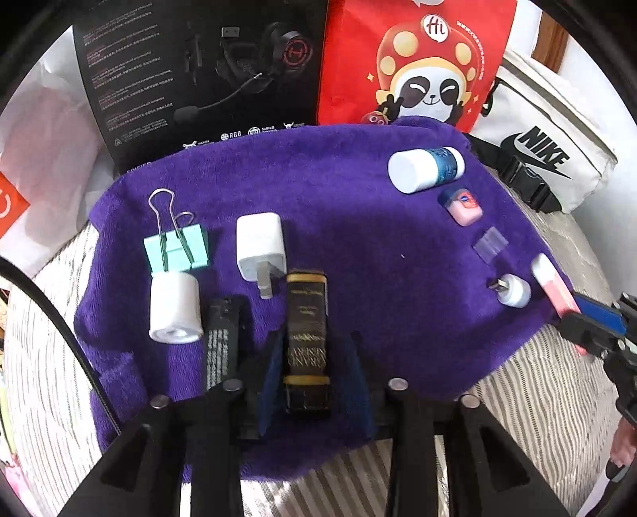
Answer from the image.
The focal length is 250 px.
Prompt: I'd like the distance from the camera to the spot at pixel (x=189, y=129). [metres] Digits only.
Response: 0.171

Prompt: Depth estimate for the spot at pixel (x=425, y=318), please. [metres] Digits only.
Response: 0.140

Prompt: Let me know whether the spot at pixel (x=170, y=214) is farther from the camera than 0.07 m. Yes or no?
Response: Yes

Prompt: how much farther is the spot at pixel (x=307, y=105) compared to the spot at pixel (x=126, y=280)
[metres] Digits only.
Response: 0.075

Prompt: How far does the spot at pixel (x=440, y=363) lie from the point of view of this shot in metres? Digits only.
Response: 0.126

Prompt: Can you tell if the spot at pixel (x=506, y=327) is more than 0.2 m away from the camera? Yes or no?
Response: No

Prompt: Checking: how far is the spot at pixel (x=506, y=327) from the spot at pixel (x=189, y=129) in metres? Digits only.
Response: 0.301

